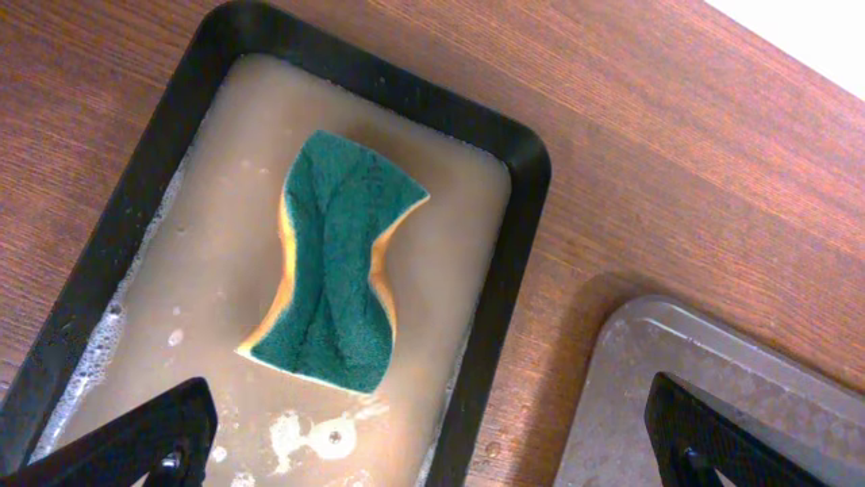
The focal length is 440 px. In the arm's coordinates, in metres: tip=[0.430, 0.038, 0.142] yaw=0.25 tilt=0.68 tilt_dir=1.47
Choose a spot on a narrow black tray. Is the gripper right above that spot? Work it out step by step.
Narrow black tray: at (245, 27)
Going straight down, the gripper lands at: (364, 357)
Error right in the picture ≈ -0.065 m
Error up in the picture ≈ 0.161 m
Picture right, in the arm's axes = (cos(yaw), sin(yaw)) = (cos(0.25), sin(0.25)) = (0.969, 0.247)
Picture up, in the arm's axes = (-sin(yaw), cos(yaw)) = (-0.247, 0.969)
Move = error right · picture right + error up · picture up = -0.065 · (0.969, 0.247) + 0.161 · (-0.247, 0.969) = (-0.103, 0.140) m
New position = tip + move = (0.430, 0.038) + (-0.103, 0.140) = (0.327, 0.178) m
Length of the move = √((-0.103)² + 0.140²) = 0.174 m
Lined up (within 0.02 m)? 0.174 ≥ 0.02, so no
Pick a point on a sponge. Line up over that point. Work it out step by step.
Sponge: at (322, 337)
Going straight down, the gripper lands at: (364, 357)
Error right in the picture ≈ -0.020 m
Error up in the picture ≈ 0.009 m
Picture right, in the arm's axes = (cos(yaw), sin(yaw)) = (cos(0.25), sin(0.25)) = (0.969, 0.247)
Picture up, in the arm's axes = (-sin(yaw), cos(yaw)) = (-0.247, 0.969)
Move = error right · picture right + error up · picture up = -0.020 · (0.969, 0.247) + 0.009 · (-0.247, 0.969) = (-0.022, 0.004) m
New position = tip + move = (0.430, 0.038) + (-0.022, 0.004) = (0.408, 0.042) m
Length of the move = √((-0.022)² + 0.004²) = 0.022 m
Lined up before moving (within 0.02 m)? 0.022 ≥ 0.02, so no
